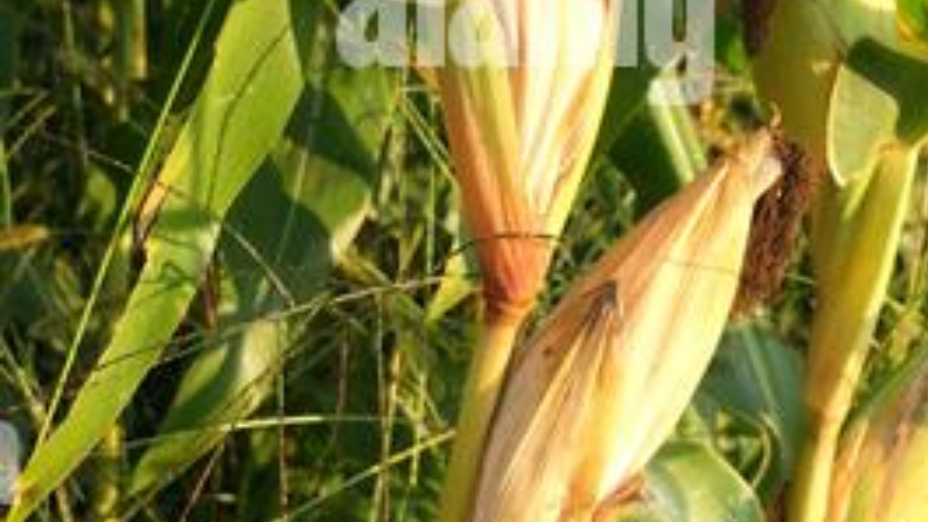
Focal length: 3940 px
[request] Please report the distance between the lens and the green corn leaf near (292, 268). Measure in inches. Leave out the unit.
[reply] 55.8
